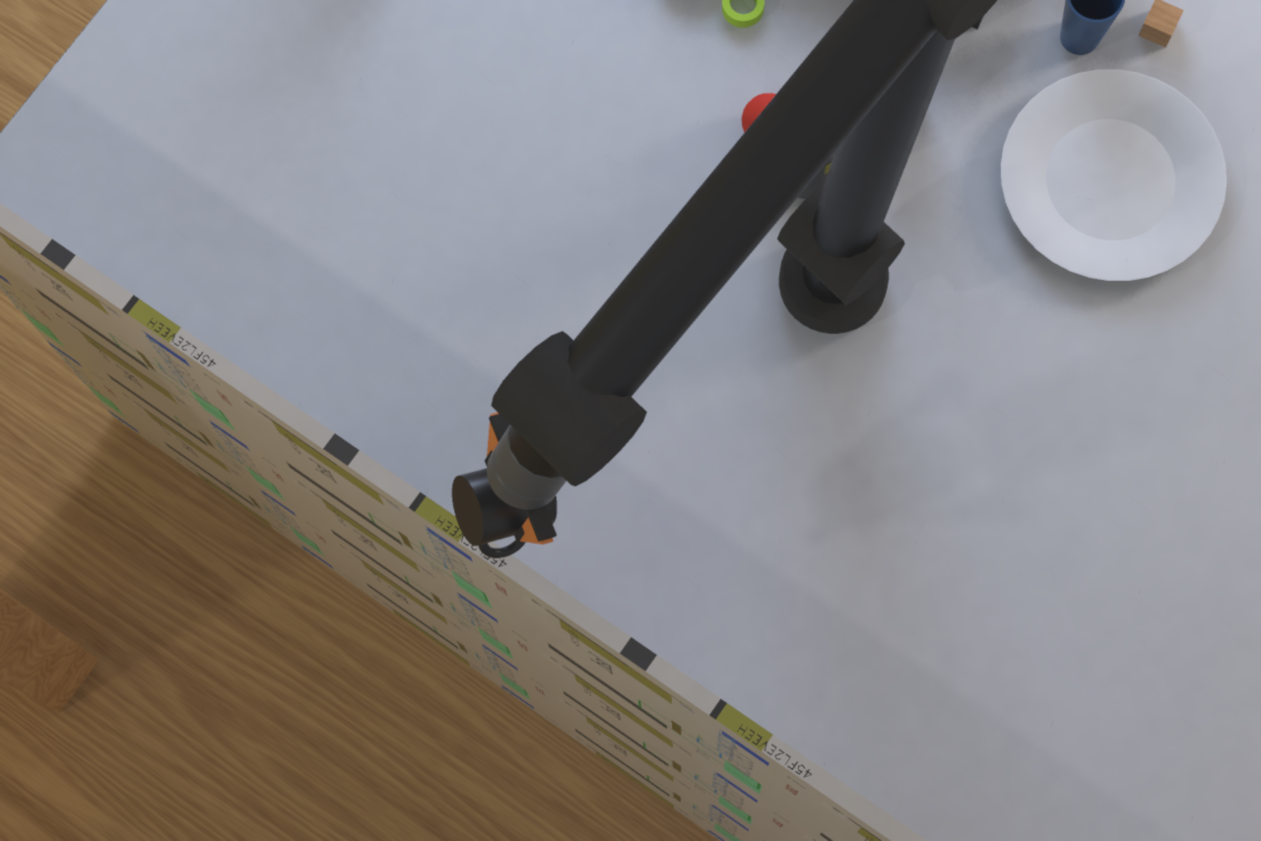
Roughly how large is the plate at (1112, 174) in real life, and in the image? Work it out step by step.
Physical size ≈ 25.2 cm
Edge pixels: (1001, 174), (1226, 174)
Size in the image = 1226 - 1001 = 225 px
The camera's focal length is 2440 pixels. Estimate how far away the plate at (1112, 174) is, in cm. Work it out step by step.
Distance = focal length * physical size / size in the image = 2440 * 25.2 / 225 = 273.3 cm
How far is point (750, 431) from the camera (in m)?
2.704
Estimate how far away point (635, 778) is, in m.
3.498
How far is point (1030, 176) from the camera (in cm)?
276.3
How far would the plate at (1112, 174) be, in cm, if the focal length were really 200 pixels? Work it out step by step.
Distance = focal length * physical size / size in the image = 200 * 25.2 / 225 = 22.4 cm
